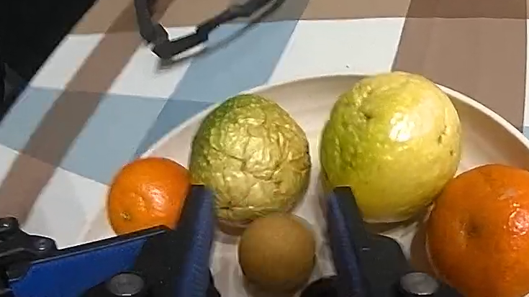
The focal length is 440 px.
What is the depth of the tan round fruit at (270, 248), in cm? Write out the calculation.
Physical size ≈ 2.1 cm
Opposite edges: (241, 234), (312, 269)
Size in the image = √((312 - 241)² + (269 - 234)²) = 79 px
Distance = focal length × physical size / size in the image = 440 × 2.1 / 79 = 11.7 cm
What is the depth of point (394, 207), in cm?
13.0
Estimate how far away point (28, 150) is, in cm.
30.2
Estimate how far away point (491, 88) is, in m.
0.17
